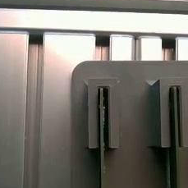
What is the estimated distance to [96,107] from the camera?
0.165 m

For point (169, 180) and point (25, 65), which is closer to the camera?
point (169, 180)

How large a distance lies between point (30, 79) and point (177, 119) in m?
0.089

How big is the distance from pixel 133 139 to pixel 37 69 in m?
0.071

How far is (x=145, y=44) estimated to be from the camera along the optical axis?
19.9cm

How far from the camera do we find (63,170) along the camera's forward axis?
0.604 ft

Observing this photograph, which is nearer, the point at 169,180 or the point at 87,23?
the point at 169,180

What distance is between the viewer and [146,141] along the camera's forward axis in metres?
0.182

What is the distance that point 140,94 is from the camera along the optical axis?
0.613 ft

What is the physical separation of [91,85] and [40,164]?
57mm

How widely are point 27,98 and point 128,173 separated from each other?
0.074m

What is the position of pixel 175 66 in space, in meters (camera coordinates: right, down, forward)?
(0.047, -0.016, 0.190)

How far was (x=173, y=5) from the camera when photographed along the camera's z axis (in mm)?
204

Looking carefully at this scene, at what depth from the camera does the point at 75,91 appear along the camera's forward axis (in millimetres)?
188

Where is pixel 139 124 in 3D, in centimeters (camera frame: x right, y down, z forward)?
(2.6, 1.7, 18.4)

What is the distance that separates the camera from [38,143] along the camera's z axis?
7.42 inches
